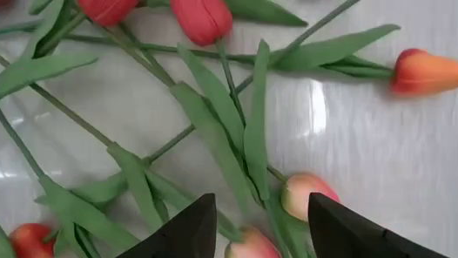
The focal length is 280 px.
**Question:** One person says the red tulip near (204, 16) is left of the orange tulip near (430, 74) in the camera view; another says right. Which word did the mistaken person use: left or right?
A) left
B) right
**Answer:** B

**Question:** A stop to keep the orange tulip near (430, 74) from being dragged toward the gripper should go on which side of the orange tulip near (430, 74), right or left, in the camera's view?
A) right
B) left
**Answer:** B

